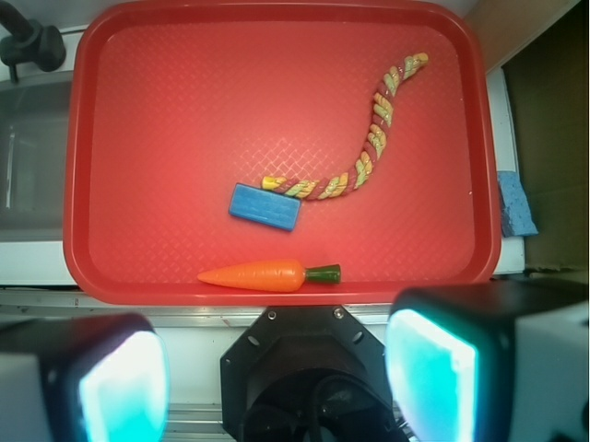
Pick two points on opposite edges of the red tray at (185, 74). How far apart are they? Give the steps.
True size ≈ 40.6 cm
Edges: (67, 153), (493, 153)
Size in pixels = 493 - 67 = 426 px
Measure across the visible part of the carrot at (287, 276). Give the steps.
True size ≈ 12.8 cm
Edges: (198, 276), (340, 276)
Size in pixels = 340 - 198 = 142 px
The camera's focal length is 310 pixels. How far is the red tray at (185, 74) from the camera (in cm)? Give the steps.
Depth = focal length * true size / size in pixels = 310 * 40.6 / 426 = 29.5 cm
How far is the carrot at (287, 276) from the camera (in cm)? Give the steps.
Depth = focal length * true size / size in pixels = 310 * 12.8 / 142 = 27.9 cm
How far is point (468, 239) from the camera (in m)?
0.29
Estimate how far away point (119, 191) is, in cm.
28.7
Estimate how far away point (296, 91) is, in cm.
29.6
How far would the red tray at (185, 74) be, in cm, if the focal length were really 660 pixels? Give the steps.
Depth = focal length * true size / size in pixels = 660 * 40.6 / 426 = 62.9 cm
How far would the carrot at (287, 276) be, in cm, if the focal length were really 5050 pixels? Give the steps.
Depth = focal length * true size / size in pixels = 5050 * 12.8 / 142 = 455.2 cm
